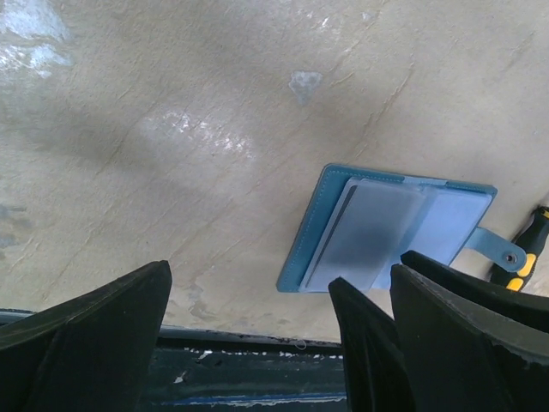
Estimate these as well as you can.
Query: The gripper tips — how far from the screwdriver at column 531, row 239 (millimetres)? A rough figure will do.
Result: My estimate: 285 mm.
